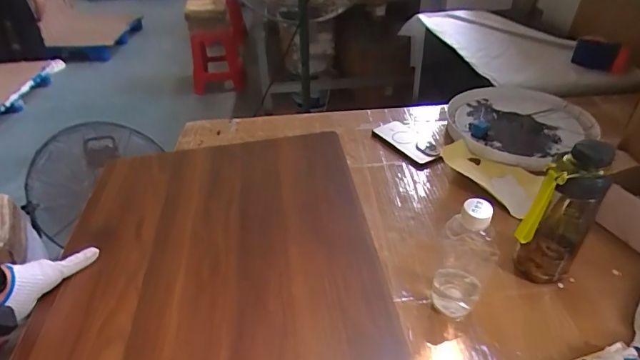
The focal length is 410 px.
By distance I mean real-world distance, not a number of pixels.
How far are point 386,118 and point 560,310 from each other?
55.4cm

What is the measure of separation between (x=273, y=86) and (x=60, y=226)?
1393mm

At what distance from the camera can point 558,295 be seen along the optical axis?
1.980 feet

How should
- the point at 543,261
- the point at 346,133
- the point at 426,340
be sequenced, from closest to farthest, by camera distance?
the point at 426,340 < the point at 543,261 < the point at 346,133

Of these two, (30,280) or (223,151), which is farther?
(223,151)

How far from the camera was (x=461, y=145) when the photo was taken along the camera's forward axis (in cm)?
83.8

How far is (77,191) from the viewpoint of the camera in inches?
62.54

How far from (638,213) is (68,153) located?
1767mm

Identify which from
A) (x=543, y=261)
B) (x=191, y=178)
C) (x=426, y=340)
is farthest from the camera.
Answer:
(x=191, y=178)

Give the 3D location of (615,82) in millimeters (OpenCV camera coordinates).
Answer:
(833, -275, 1149)

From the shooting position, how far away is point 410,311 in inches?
22.52

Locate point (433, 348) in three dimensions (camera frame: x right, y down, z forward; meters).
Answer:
(0.148, 0.221, 0.534)

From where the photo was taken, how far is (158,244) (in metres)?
0.678

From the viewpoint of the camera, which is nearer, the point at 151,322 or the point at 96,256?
the point at 151,322

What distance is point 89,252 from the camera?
64.6cm

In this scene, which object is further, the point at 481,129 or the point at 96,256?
the point at 481,129

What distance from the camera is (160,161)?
33.83 inches

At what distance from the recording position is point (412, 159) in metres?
0.872

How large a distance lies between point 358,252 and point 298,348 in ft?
0.567

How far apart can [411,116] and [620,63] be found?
0.650m

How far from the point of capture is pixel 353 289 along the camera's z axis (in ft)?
1.925

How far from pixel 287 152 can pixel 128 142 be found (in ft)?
3.313

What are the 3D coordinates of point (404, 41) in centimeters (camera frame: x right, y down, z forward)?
(37.4, -61.1, 180.1)
